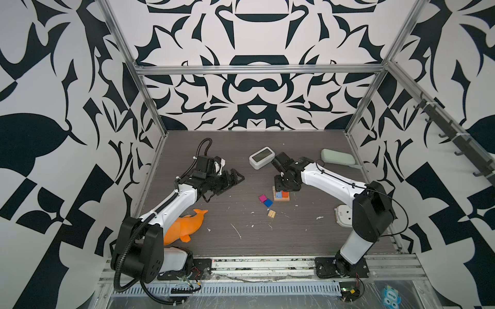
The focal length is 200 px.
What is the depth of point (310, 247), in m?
0.81
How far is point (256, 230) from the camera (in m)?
0.85
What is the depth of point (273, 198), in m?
0.94
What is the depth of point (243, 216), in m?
0.90
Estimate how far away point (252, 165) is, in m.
1.05
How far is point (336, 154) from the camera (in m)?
1.09
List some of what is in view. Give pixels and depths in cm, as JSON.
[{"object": "small natural wood cube", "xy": [271, 213], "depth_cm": 88.3}, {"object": "pale green case", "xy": [332, 156], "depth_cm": 108.3}, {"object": "blue cube block", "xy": [268, 203], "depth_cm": 93.1}, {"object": "magenta cube block", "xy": [263, 198], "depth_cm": 93.9}, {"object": "orange toy whale", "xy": [181, 229], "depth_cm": 79.6}, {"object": "white digital clock", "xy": [263, 157], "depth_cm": 104.7}]
